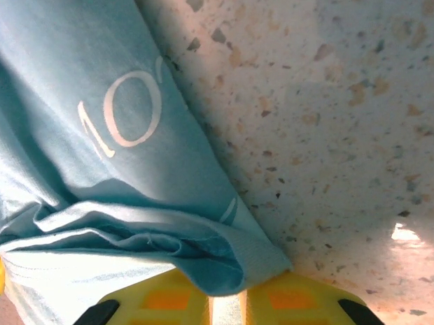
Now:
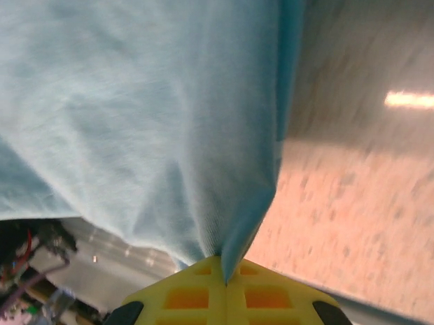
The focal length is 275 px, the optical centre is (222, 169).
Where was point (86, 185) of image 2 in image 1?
out of view
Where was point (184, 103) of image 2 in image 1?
out of view
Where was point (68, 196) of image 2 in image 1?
out of view
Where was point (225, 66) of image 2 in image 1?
out of view
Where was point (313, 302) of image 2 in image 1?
on the gripper
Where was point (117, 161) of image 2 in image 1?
out of view
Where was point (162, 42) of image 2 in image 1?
out of view
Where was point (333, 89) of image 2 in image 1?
out of view
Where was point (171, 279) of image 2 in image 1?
on the gripper
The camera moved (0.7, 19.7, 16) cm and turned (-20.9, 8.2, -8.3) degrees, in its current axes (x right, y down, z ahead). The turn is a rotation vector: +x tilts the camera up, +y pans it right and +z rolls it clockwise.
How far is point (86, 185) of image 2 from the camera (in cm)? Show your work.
Match in image 1: out of view, so can't triangulate
Depth ≈ 15.6 cm
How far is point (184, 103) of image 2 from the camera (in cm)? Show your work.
Match in image 1: out of view, so can't triangulate
Depth ≈ 10.3 cm
